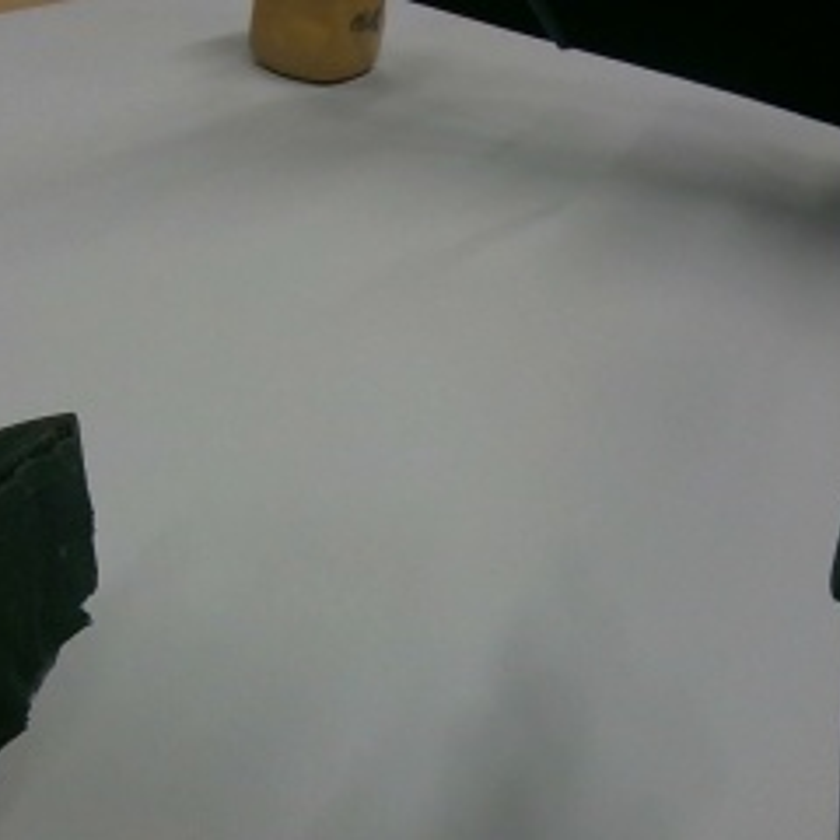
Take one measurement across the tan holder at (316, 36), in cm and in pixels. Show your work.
Physical size: about 7.6 cm
Edge pixels: (250, 42), (379, 42)
Apparent size = 379 - 250 = 129 px
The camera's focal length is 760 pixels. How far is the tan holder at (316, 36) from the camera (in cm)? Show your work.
Distance = focal length * physical size / apparent size = 760 * 7.6 / 129 = 44.8 cm
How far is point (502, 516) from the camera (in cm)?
21.0
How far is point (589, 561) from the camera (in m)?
0.203
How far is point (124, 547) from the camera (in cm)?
18.4
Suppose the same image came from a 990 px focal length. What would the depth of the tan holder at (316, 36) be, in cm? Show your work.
Distance = focal length * physical size / apparent size = 990 * 7.6 / 129 = 58.3 cm
